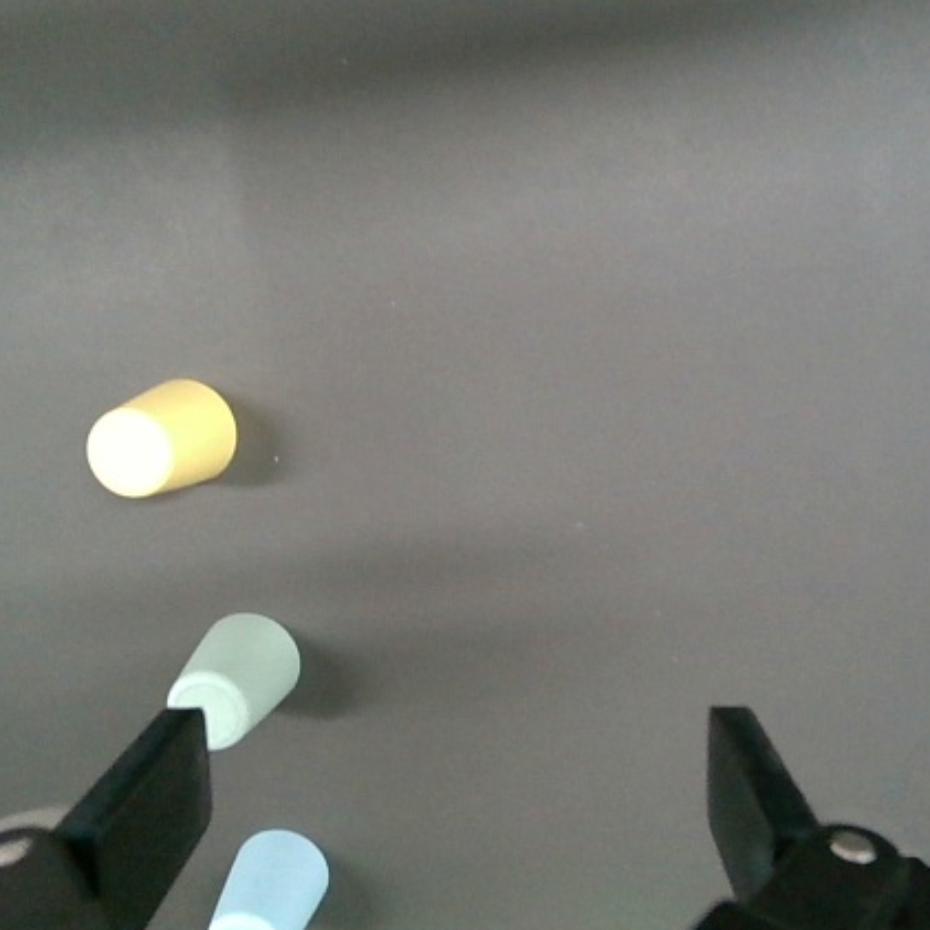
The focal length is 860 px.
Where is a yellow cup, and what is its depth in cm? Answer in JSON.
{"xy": [170, 439], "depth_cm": 54.3}
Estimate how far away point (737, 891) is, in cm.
13.0
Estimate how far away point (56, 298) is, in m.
0.608
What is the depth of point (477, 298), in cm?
59.0
